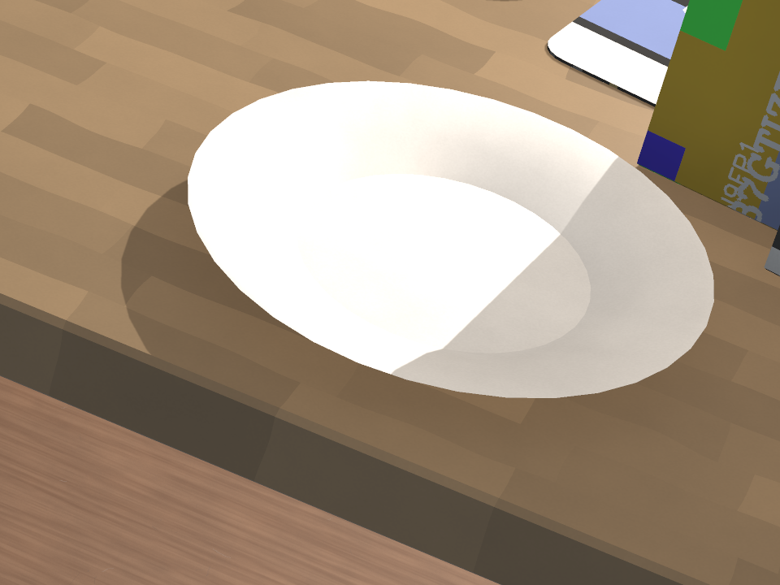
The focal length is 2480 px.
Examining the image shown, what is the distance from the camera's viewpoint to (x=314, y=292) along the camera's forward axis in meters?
0.735

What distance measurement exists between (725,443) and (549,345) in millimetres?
60

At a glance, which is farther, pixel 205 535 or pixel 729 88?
pixel 205 535

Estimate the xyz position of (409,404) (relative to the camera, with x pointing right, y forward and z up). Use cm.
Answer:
(0.5, 71.3, -3.2)

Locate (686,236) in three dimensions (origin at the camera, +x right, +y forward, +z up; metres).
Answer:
(0.094, 0.788, 0.018)

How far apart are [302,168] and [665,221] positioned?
11.8cm

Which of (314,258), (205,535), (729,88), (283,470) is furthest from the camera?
(205,535)

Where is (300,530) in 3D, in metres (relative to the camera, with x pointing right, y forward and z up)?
(-0.059, 1.616, -0.155)

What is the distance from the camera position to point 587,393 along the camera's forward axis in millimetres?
708

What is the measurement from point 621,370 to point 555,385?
0.081ft

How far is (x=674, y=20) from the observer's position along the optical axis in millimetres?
940

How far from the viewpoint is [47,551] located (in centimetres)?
154.8

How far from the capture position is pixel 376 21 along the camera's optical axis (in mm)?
892

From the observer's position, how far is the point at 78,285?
28.56 inches

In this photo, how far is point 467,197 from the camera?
802mm

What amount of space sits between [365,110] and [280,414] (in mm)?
150

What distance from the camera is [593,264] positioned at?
78.4cm

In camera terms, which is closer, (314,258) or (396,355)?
(396,355)

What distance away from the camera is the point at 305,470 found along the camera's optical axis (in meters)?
0.704

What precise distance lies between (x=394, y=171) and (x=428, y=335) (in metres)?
0.087

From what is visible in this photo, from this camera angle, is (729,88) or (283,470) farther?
(729,88)

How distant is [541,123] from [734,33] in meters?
0.070

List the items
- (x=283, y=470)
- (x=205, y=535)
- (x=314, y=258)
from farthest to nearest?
(x=205, y=535) > (x=314, y=258) > (x=283, y=470)
